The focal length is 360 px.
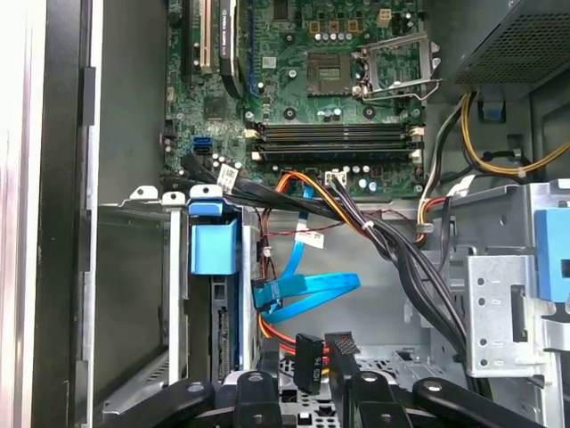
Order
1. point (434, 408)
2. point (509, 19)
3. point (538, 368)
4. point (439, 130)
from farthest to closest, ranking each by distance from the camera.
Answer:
point (439, 130)
point (509, 19)
point (538, 368)
point (434, 408)

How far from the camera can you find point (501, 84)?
0.303m

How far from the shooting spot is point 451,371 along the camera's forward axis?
28.1cm

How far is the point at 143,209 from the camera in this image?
21.6 cm

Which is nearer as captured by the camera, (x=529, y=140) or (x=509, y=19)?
(x=509, y=19)

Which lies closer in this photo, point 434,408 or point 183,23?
point 434,408

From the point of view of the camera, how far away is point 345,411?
0.112 meters

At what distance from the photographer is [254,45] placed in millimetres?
338

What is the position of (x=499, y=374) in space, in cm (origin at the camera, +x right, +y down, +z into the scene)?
(10.8, 7.8, 17.5)

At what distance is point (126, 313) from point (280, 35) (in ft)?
0.929

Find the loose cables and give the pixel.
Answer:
(326, 283)

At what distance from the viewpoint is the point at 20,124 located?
0.364 m

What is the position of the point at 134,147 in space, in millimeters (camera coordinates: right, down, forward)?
(-113, -54, 268)

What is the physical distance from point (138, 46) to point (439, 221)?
27.6 centimetres

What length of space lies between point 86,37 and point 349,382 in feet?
0.680

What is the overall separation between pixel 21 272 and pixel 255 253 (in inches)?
10.94

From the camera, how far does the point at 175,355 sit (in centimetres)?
18.8

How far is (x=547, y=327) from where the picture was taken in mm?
175
